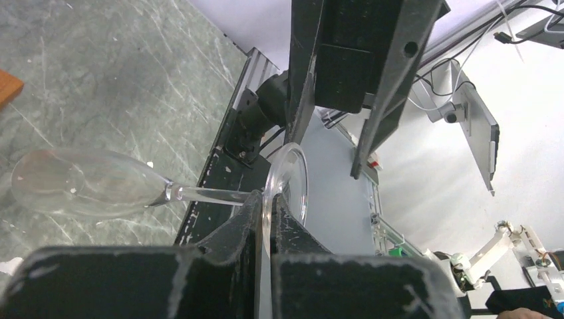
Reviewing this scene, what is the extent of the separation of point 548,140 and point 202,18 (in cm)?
135.5

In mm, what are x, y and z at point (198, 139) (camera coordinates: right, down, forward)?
(-137, -37, 476)

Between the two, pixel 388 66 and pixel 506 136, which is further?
pixel 506 136

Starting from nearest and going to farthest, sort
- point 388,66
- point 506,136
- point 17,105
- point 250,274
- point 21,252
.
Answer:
point 250,274, point 388,66, point 21,252, point 17,105, point 506,136

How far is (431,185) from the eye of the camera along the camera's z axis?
54.52 inches

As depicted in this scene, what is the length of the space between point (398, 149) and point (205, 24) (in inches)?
35.85

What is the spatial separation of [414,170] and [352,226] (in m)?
0.738

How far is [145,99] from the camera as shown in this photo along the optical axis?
17.14 inches

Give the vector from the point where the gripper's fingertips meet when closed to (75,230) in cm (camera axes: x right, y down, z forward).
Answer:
(-20.8, 5.5, 14.6)

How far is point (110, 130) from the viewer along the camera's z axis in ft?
1.218

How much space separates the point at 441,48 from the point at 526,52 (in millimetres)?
390

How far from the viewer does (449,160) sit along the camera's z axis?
4.111 ft

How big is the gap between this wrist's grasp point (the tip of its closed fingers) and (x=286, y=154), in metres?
0.025

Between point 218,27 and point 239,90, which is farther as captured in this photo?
point 218,27

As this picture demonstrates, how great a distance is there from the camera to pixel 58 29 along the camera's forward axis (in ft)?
1.254

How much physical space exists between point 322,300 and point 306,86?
0.158m

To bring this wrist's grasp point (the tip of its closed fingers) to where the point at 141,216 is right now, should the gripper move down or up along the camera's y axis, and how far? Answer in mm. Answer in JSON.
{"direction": "down", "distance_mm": 50}

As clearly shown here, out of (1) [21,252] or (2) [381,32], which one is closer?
(2) [381,32]

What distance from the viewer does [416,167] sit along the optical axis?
1.292 meters

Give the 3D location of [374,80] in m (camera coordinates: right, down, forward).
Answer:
(0.062, -0.054, 0.191)

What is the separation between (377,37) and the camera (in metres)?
0.177

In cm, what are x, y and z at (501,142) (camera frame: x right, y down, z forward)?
(89.6, -7.6, 115.3)

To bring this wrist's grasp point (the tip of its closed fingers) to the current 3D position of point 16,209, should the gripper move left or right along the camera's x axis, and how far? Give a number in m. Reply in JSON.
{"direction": "left", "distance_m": 0.246}

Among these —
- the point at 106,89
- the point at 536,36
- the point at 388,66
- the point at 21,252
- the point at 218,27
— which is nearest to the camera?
the point at 388,66

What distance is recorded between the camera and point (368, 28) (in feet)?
0.574

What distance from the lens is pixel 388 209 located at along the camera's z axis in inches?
60.48

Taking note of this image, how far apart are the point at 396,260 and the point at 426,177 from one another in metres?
1.468
